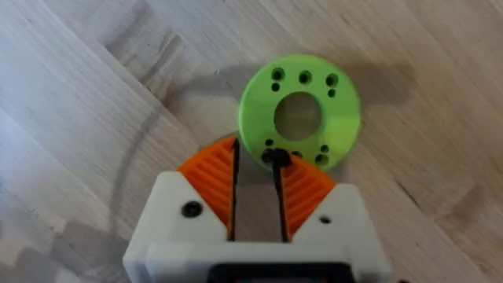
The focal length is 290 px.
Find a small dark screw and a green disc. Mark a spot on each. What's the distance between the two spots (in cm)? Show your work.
Small dark screw: at (192, 207), depth ~ 14.4 cm
Green disc: at (297, 74), depth ~ 19.9 cm
Offset across the image ~ 10.0 cm
Depth offset = 19.9 - 14.4 = 5.5 cm
Distance = sqrt(offset across the image**2 + depth offset**2) = sqrt(10.0**2 + 5.5**2) = 11.4 cm
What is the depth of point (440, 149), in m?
0.227
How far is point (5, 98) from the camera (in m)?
0.218
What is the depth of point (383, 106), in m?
0.222
